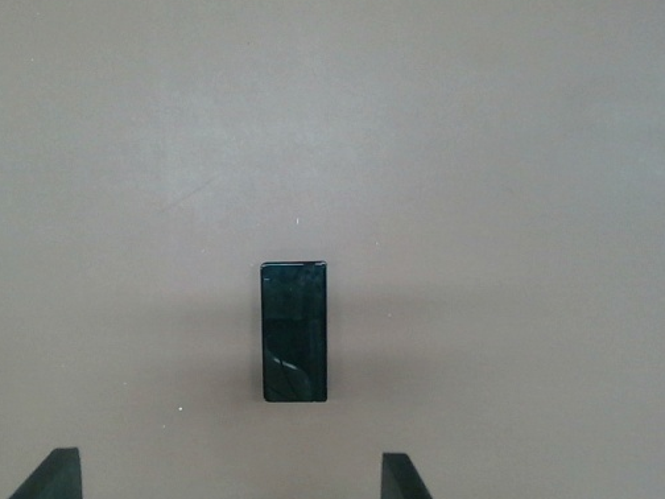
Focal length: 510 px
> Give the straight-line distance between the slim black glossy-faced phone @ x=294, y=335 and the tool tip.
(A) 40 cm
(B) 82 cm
A
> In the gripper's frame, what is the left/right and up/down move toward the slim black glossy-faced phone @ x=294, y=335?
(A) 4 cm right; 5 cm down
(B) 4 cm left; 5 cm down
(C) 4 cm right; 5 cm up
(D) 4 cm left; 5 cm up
A
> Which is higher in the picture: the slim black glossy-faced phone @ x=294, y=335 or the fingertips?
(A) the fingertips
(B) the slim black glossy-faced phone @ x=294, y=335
B
